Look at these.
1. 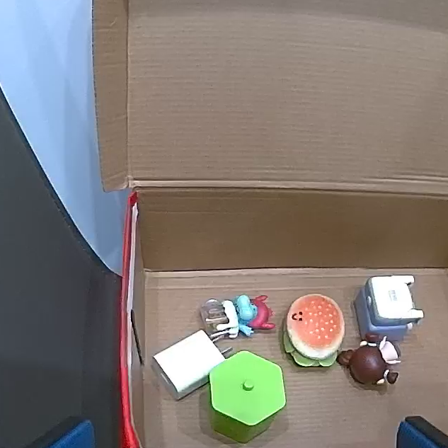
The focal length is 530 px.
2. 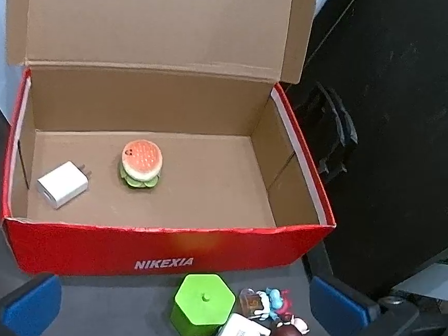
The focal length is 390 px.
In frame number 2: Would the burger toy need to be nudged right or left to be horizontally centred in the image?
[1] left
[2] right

2

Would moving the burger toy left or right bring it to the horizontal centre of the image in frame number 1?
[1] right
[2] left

2

